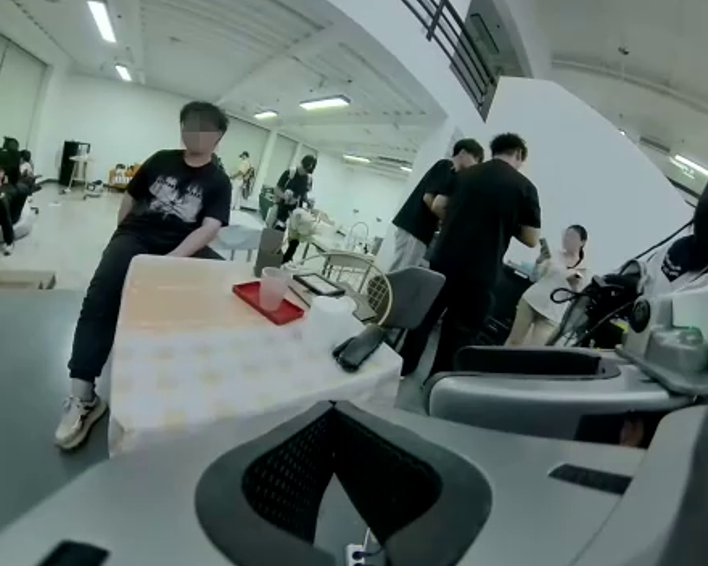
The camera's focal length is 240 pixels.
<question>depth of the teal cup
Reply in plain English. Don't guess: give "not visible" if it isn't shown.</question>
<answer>not visible</answer>
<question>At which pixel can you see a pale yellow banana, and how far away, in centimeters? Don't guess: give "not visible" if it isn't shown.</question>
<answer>not visible</answer>
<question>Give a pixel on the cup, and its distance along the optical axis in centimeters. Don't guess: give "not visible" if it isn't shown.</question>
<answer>(275, 291), 61 cm</answer>
